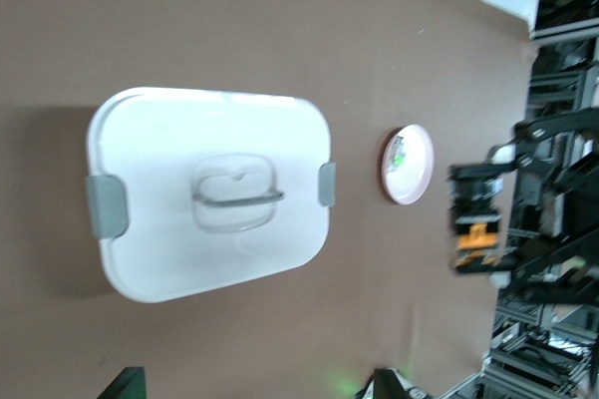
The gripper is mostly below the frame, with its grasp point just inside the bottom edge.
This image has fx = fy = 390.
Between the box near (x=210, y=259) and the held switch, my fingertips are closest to the held switch.
